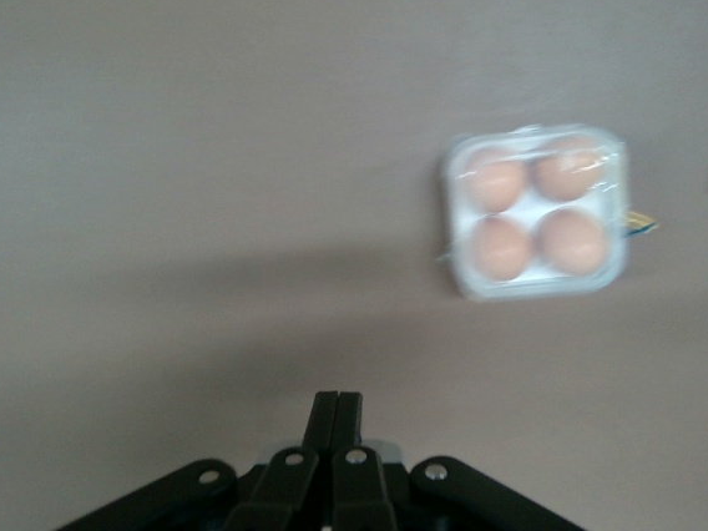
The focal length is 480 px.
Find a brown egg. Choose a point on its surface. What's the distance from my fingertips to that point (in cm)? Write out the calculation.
Where the fingertips would meet: at (338, 419), depth ≈ 16.4 cm
Brown egg: at (571, 237), depth ≈ 29.0 cm
Ahead = object depth - fingertip depth = 29.0 - 16.4 = 12.6 cm
Right of the fingertips ≈ 13.2 cm
Down from the fingertips ≈ -6.2 cm
Distance = √(ahead² + right² + down²) = √(12.6² + 13.2² + (-6.2)²) = 19.3 cm
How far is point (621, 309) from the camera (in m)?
0.342
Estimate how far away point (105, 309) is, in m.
0.367
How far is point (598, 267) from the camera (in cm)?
29.3
